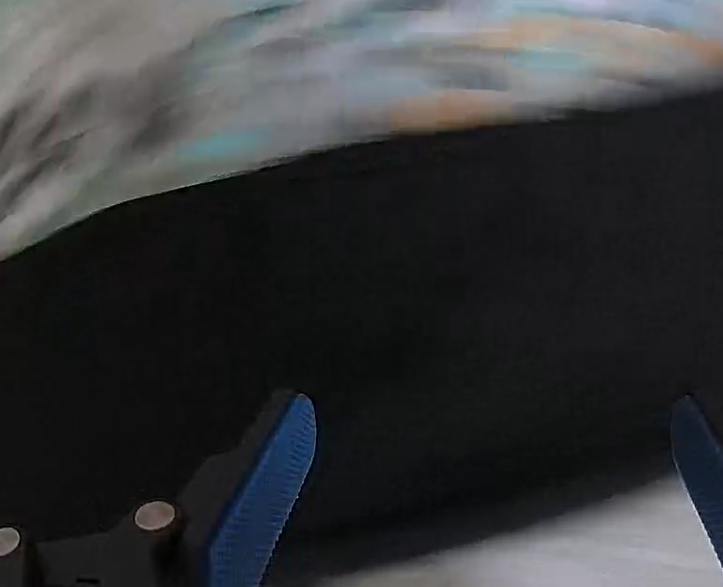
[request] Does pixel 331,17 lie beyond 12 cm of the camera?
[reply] Yes.
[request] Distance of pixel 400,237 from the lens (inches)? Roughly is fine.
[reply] Around 8 in.
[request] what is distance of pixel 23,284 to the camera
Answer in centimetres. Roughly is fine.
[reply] The camera is 26 cm from pixel 23,284.
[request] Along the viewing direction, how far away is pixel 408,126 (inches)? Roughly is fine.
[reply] Pixel 408,126 sits about 8 in away.
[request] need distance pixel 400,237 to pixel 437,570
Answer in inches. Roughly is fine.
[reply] The distance is about 4 in.
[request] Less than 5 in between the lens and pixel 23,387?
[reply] No.
